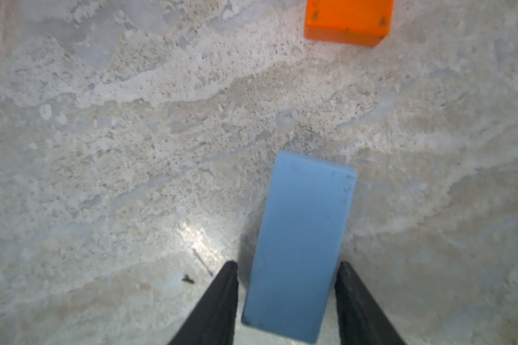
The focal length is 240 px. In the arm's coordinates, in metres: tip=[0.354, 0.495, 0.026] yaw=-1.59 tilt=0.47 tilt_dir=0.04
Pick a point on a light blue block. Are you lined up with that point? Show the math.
Light blue block: pixel (310, 190)
Where the gripper would land: (290, 275)
Error right in the picture ≈ 0.007 m
Error up in the picture ≈ 0.033 m
Picture right, in the arm's axes = (cos(yaw), sin(yaw)) = (cos(-1.59), sin(-1.59)) = (-0.019, -1.000)
Picture up, in the arm's axes = (-sin(yaw), cos(yaw)) = (1.000, -0.019)
Move = error right × picture right + error up × picture up = 0.007 × (-0.019, -1.000) + 0.033 × (1.000, -0.019) = (0.033, -0.008) m
Target = tip + move = (0.354, 0.495) + (0.033, -0.008) = (0.387, 0.487) m
Distance to move = √(0.033² + (-0.008)²) = 0.034 m
Lined up (within 0.02 m)? 0.034 ≥ 0.02, so no
